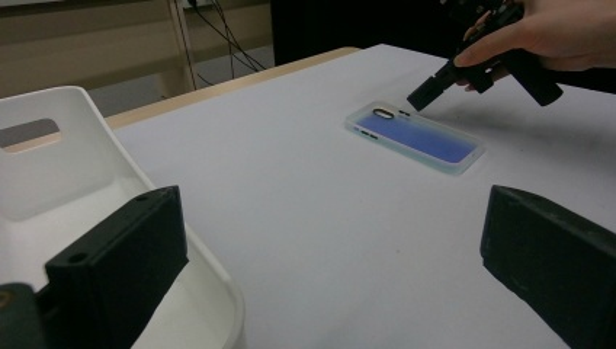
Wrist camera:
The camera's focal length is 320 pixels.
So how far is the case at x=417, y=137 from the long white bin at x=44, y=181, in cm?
37.0cm
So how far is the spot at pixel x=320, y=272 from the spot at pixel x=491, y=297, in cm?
11.3cm
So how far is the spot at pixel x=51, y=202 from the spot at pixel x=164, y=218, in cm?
27.0cm
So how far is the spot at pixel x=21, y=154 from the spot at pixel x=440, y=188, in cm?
36.0cm
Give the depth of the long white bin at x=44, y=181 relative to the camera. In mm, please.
265mm
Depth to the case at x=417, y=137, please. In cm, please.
36.8cm
